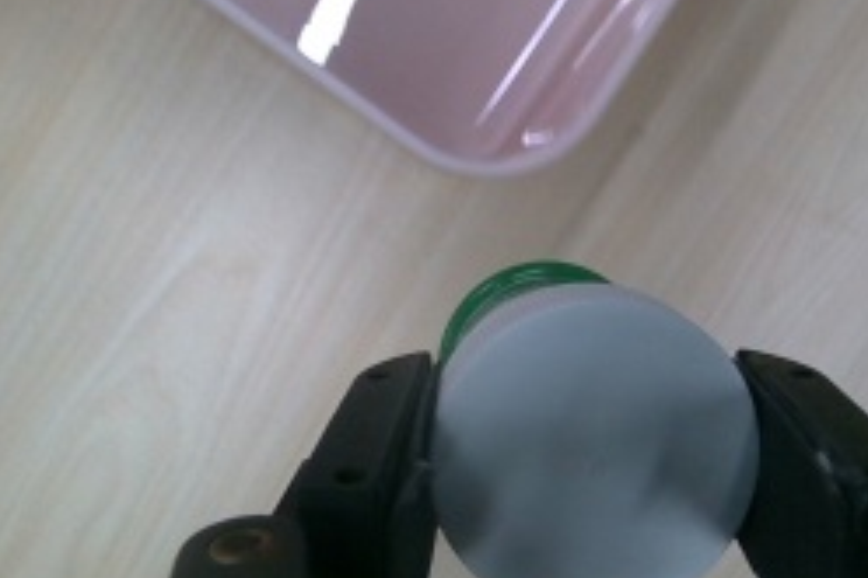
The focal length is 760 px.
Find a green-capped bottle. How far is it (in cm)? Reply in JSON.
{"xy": [593, 471], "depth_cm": 9.2}
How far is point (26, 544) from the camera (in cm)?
28.3
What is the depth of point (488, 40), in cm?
26.4
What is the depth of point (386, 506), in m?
0.08
